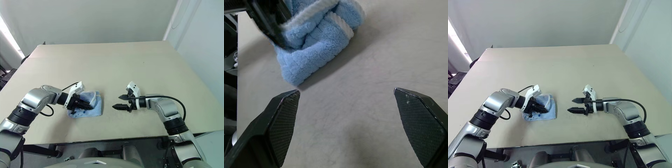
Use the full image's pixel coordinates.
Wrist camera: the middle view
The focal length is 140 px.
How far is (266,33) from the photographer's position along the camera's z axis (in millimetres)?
156

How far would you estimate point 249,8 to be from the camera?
0.153 metres

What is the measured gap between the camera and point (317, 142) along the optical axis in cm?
13.4

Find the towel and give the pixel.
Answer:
(319, 39)

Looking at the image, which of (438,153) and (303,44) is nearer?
(438,153)

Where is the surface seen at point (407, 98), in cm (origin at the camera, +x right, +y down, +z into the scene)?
(4.5, 0.9, 8.4)

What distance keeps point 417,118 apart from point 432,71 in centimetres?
7.5

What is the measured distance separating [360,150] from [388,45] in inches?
4.63

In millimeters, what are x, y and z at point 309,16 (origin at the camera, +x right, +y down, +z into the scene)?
(-26, -73, 147)

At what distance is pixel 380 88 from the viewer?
5.40 inches

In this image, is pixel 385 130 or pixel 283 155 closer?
pixel 283 155

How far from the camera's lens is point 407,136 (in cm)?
8.4

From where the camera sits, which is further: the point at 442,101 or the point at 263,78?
the point at 263,78

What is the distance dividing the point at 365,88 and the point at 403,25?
0.312 ft

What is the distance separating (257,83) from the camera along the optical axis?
0.731 ft

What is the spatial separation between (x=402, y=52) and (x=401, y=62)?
14mm

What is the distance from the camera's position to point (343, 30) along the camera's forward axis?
0.508ft

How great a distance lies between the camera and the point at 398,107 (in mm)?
94
